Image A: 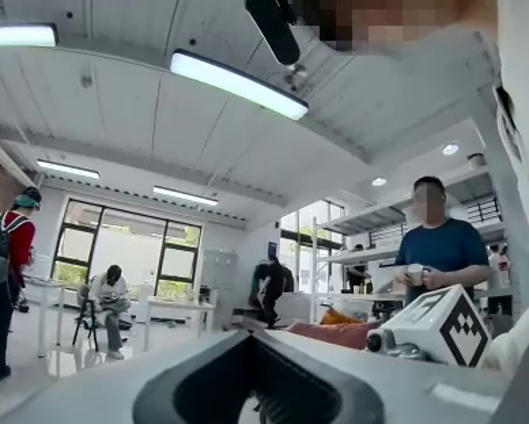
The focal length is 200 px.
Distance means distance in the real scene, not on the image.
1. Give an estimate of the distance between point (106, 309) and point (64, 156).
~2.98 meters
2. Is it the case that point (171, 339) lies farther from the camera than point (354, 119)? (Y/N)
Y
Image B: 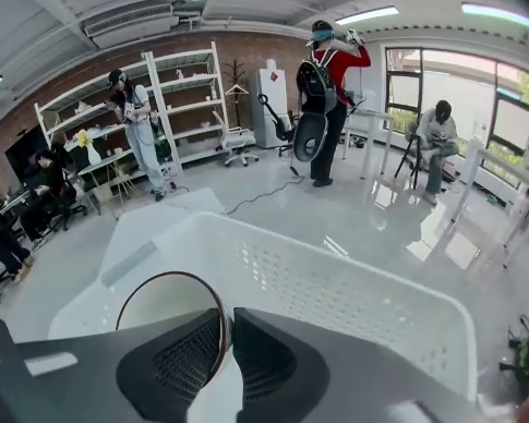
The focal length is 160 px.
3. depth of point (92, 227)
~1.32 meters
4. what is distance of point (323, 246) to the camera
~1.13 meters
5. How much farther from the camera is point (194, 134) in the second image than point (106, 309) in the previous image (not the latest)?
1.06 meters
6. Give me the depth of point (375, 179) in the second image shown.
~2.04 meters
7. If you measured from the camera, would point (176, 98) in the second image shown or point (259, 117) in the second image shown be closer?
point (176, 98) in the second image shown
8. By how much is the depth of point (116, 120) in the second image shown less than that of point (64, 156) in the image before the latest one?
0.71 meters
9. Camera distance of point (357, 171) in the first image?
~3.03 meters
